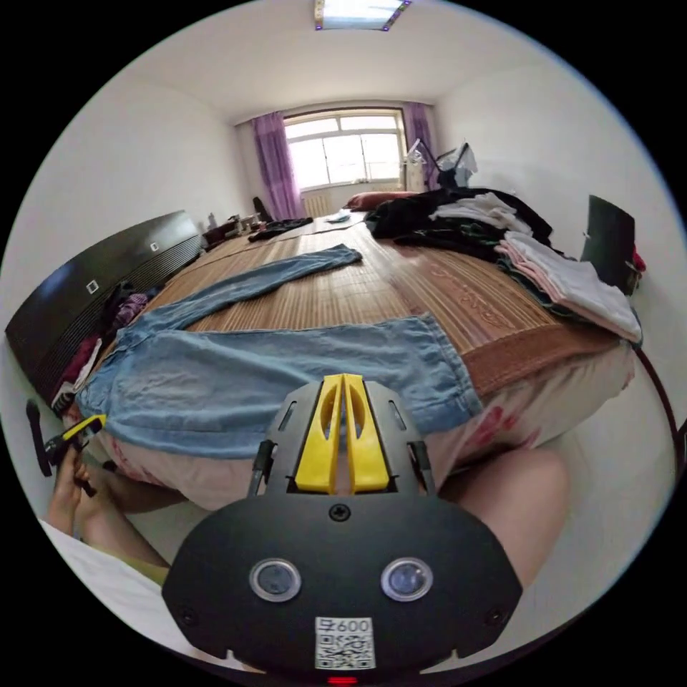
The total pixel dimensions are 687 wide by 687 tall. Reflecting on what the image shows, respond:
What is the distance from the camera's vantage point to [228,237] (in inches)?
86.71

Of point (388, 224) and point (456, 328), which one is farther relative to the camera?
point (388, 224)

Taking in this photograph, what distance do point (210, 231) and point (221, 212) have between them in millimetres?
768

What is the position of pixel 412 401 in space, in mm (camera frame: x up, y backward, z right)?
(-61, -242, 92)

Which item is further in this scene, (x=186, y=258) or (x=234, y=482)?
(x=186, y=258)

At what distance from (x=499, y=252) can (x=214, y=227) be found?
327.8 cm

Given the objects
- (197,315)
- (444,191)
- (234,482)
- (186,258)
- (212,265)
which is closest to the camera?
(234,482)

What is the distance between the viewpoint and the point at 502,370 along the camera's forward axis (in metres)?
0.226

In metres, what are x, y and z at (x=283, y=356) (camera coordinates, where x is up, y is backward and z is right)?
(-0.006, -0.356, -0.102)

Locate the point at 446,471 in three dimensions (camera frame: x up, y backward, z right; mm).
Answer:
(-167, -236, 152)

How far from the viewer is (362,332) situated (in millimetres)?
361

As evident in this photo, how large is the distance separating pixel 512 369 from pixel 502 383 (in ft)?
0.094

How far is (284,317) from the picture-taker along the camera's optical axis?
46.6 cm

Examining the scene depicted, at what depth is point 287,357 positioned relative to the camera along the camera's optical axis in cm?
35.3

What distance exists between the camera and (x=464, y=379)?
0.236 m

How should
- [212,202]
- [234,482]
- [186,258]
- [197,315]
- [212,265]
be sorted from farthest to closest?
[212,202] → [186,258] → [212,265] → [197,315] → [234,482]

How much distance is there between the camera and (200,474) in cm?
25.3

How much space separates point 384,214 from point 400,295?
0.579 metres

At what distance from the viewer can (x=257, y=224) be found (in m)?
2.725

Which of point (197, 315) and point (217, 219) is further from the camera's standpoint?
point (217, 219)

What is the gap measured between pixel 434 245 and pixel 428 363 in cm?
54.6

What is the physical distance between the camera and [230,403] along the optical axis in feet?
0.970

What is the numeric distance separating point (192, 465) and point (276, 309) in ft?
1.300
